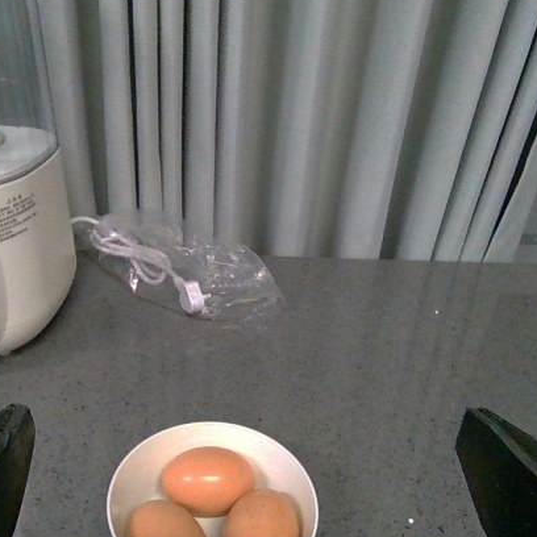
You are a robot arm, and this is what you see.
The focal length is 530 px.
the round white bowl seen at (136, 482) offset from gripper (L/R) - 44 mm left
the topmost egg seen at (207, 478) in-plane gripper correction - 1 mm left, 178 mm down
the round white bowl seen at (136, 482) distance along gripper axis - 147 mm
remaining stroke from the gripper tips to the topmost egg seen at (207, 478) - 144 mm
